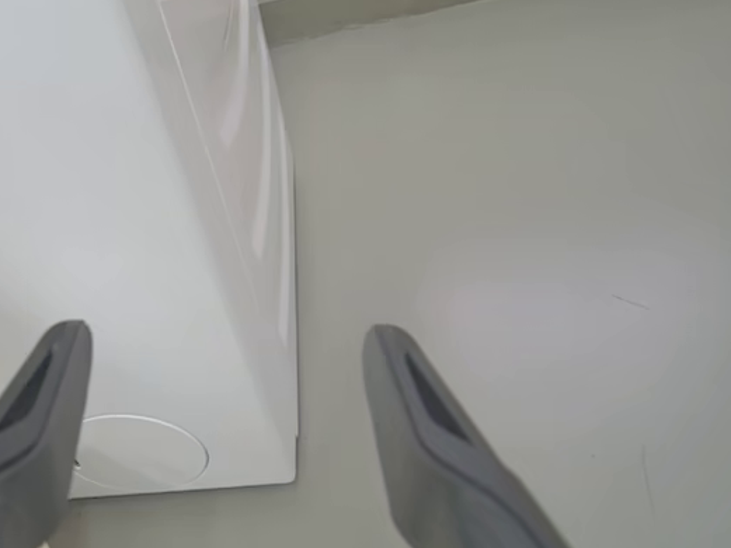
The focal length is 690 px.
Prompt: If I'm looking through this camera, how far away is the point at (103, 300)?
A: 33.8 cm
B: 63.4 cm
C: 18.0 cm
Response: A

Prompt: Tell me how far into the scene the point at (507, 348) sits, measured from the camera.
A: 56.2 cm
B: 28.7 cm
C: 110.2 cm
Response: A

Prompt: For this image, is the point at (620, 164) less than 100 cm away from the camera?
A: Yes
B: No
Response: A

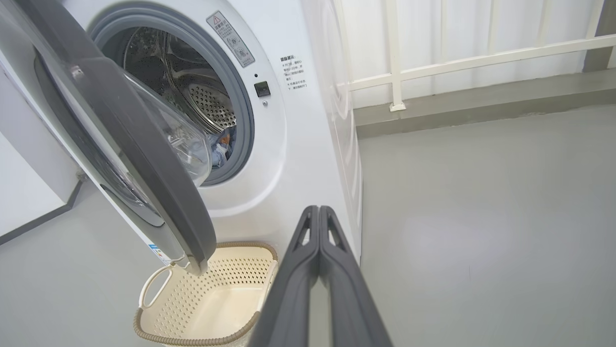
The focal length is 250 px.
Prompt: If I'm looking through this camera, how far away is the point at (298, 54)?
A: 65.4 cm
B: 32.6 cm
Response: B

Prompt: Tell me how far into the scene the point at (301, 127) sits, measured from the camera.
A: 99.4 cm
B: 38.2 cm
C: 61.6 cm
Response: B

Prompt: For this image, is the point at (347, 125) less than 100 cm away from the camera?
A: Yes
B: No
Response: A

